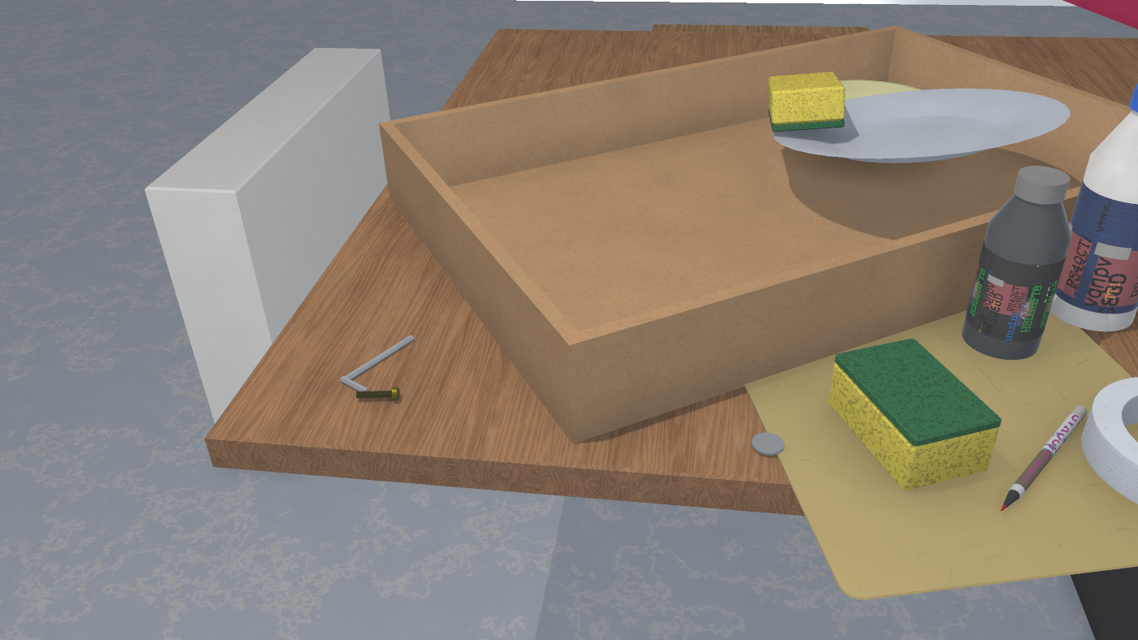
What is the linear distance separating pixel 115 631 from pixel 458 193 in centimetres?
120.0

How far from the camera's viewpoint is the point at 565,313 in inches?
27.83

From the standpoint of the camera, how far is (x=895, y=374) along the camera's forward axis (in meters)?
0.568

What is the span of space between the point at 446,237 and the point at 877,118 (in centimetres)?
43.4

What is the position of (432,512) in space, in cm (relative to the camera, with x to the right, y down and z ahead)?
(-26.8, 37.8, 184.5)

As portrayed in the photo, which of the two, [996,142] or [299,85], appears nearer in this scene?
[996,142]

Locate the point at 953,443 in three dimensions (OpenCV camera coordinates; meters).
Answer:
(0.216, 0.070, 0.528)

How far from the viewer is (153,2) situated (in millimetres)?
5242

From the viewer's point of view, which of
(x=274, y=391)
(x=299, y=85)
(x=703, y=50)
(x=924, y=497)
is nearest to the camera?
(x=924, y=497)

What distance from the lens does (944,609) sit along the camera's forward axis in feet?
5.300

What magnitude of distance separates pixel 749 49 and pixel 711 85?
0.301 meters

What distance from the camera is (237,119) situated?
188.1 cm

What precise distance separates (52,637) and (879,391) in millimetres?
1592

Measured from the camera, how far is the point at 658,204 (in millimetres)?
857

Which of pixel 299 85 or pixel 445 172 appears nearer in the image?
pixel 445 172

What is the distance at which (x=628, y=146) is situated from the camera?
967 mm

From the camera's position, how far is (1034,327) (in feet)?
2.070
